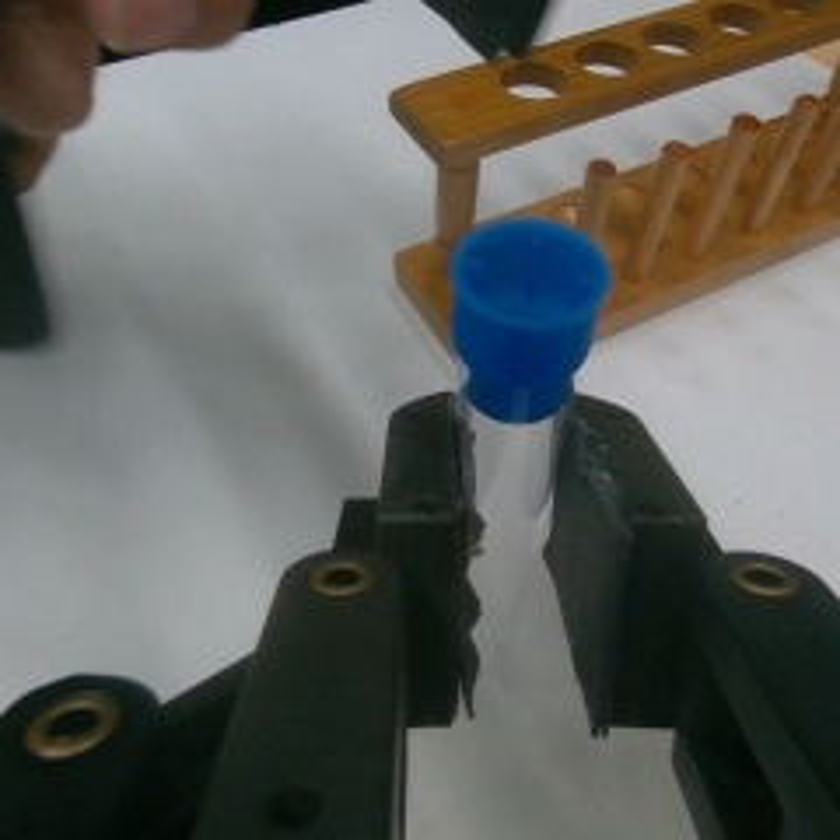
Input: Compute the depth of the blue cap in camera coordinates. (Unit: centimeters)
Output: 7
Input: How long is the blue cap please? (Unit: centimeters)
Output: 2
